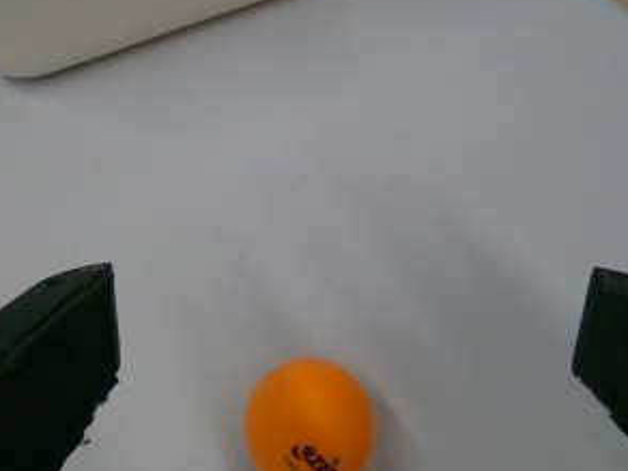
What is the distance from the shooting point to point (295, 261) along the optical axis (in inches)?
7.75

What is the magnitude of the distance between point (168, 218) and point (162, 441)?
3.81 inches

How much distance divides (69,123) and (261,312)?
0.16 meters

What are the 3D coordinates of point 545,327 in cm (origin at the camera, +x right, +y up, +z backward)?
(8.6, -3.5, -17.6)

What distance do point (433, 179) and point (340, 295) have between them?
0.243 ft

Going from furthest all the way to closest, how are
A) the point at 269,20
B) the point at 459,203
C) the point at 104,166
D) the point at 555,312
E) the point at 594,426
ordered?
the point at 269,20, the point at 104,166, the point at 459,203, the point at 555,312, the point at 594,426

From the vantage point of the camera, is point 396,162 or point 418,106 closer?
point 396,162

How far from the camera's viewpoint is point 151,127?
0.807 feet

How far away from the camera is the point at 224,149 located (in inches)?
9.24

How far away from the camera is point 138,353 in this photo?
0.18 m

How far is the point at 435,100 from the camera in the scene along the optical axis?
250 mm

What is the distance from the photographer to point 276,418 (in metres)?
0.13

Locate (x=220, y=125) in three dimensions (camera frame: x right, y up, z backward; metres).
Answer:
(-0.049, 0.058, -0.245)

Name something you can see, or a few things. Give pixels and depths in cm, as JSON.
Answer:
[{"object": "ball", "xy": [308, 426], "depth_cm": 12.4}]

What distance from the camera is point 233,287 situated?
0.629 feet

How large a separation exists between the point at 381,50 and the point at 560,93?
0.324 feet

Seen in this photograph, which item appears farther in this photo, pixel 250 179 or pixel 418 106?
pixel 418 106

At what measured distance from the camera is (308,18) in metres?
0.29
